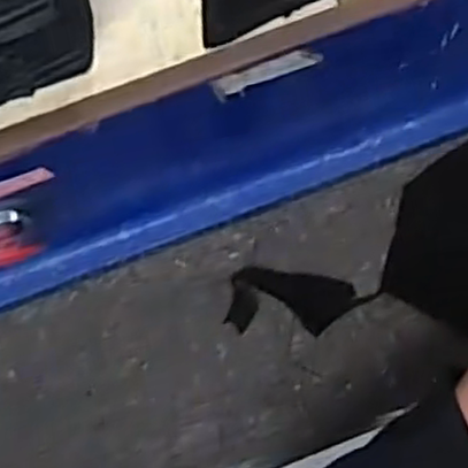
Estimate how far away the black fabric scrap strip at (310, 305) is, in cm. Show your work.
Endpoints: (229, 279), (378, 298)
True size ≈ 12.2 cm
Size in the image = √((378 − 229)² + (298 − 279)²) = 150 px
Focal length ≈ 830 px
Depth = focal length × true size ÷ size in the image = 830 × 12.2 ÷ 150 = 67.5 cm
